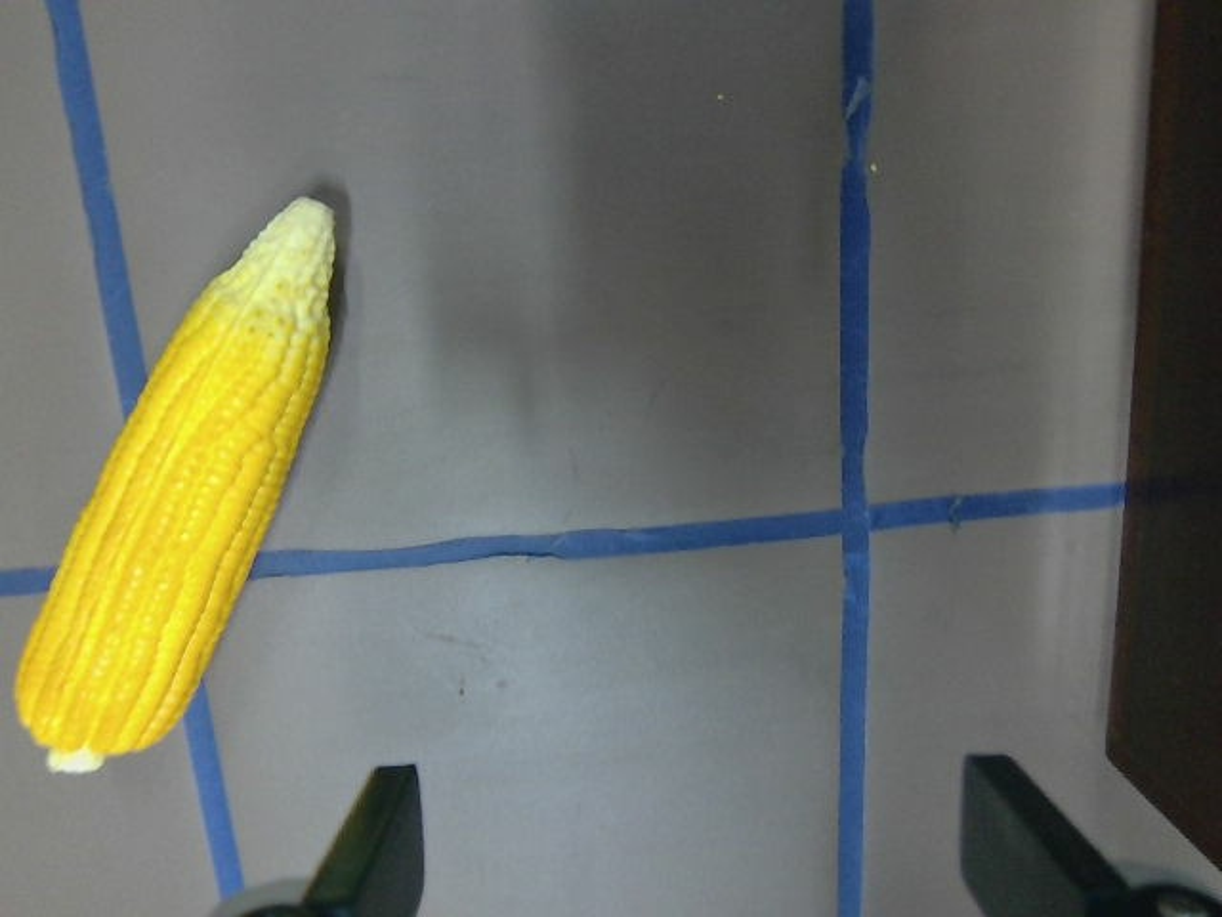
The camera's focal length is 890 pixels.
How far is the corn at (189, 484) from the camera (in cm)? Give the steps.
Physical span: about 19.9 cm
Opposite edges: (63, 770), (316, 201)
Span in the image = sqrt((316 - 63)^2 + (770 - 201)^2) = 623 px
Distance = focal length * physical span / span in the image = 890 * 19.9 / 623 = 28.4 cm
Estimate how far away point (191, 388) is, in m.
0.26
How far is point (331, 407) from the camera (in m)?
0.31
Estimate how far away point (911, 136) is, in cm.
29.4
